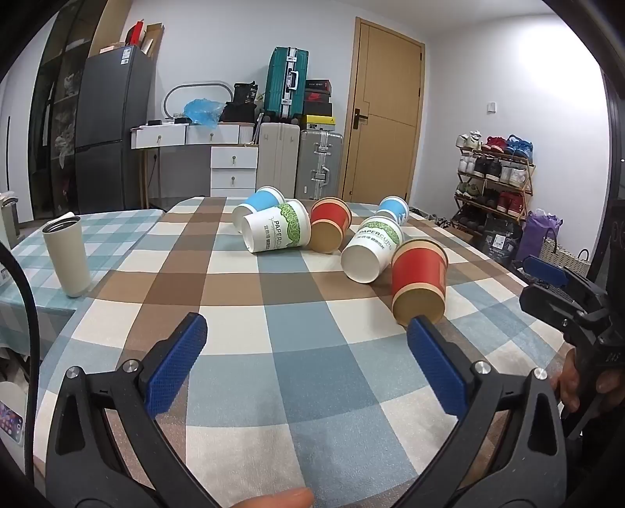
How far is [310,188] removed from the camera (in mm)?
1831

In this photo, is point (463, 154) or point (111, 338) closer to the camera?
point (111, 338)

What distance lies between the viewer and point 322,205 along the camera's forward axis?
42.7 cm

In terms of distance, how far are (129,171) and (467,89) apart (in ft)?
11.870

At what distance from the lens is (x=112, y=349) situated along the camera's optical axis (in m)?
0.152

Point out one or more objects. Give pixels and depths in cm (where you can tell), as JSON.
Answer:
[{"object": "checked tablecloth", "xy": [305, 352], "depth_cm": 20.2}, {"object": "shoe rack", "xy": [494, 180], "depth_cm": 149.4}, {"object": "red cup", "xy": [420, 279], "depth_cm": 22.7}, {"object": "upright beige tumbler", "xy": [66, 256]}]

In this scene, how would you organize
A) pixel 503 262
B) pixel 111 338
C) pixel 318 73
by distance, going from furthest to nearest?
pixel 318 73, pixel 503 262, pixel 111 338

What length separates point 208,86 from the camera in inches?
67.08

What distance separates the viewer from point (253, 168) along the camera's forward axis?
1711 mm

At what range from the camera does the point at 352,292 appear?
299mm

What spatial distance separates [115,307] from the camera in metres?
0.201

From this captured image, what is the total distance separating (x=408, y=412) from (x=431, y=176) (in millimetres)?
3020

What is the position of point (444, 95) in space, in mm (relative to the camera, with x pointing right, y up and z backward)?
(1748, 1962, -2225)

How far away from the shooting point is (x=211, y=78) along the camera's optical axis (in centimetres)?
172.9

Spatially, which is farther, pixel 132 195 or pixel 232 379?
pixel 132 195

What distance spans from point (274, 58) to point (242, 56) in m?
0.538

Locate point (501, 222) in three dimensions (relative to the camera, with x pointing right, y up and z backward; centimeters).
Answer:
(156.4, 21.2, -146.2)

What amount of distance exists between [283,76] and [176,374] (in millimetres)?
2026
